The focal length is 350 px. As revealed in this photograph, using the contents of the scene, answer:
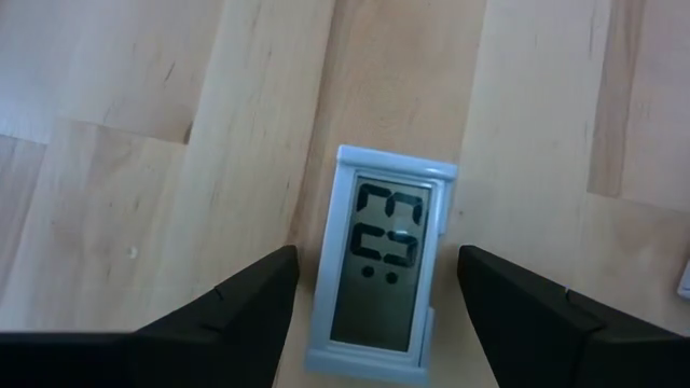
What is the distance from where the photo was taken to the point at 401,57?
114mm

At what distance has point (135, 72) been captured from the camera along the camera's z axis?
0.111 metres

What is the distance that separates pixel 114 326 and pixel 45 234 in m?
0.035

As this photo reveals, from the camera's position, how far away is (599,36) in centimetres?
11.7

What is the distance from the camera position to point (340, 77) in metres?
0.113

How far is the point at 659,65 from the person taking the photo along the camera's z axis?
117 mm

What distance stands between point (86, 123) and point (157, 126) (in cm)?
2.2

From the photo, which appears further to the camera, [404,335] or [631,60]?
[631,60]

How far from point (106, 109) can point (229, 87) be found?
39 mm

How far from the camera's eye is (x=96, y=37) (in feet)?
0.364

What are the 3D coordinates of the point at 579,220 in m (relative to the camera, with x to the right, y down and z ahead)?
(0.075, 0.008, 0.112)

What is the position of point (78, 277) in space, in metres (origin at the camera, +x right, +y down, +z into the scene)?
(-0.082, 0.024, 0.105)

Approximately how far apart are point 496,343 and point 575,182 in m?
0.062

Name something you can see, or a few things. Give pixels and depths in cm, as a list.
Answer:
- small grey digital clock [376,268]: 9.6 cm

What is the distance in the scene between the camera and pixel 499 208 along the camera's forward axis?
0.111 metres

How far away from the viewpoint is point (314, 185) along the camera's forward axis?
0.109m
